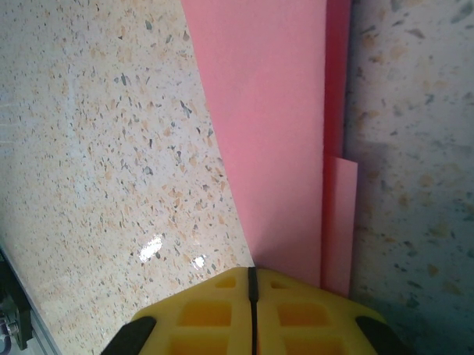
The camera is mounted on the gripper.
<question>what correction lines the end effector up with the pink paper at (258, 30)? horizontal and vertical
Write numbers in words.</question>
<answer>Right: zero centimetres; up: seven centimetres</answer>
